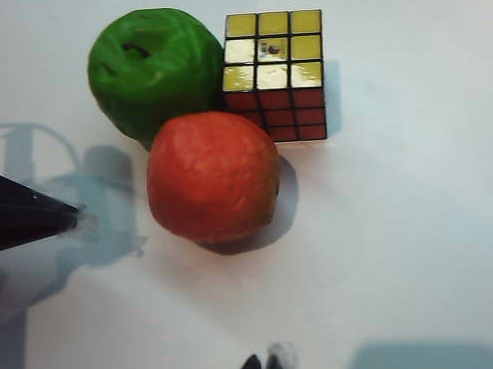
Q: If the glossy bright-green apple were shoved to the left across the picture, would it head toward the middle or the edge?
A: the edge
Q: If the image were cropped to keep only x < width / 2, would the glossy bright-green apple be cut out?
A: no
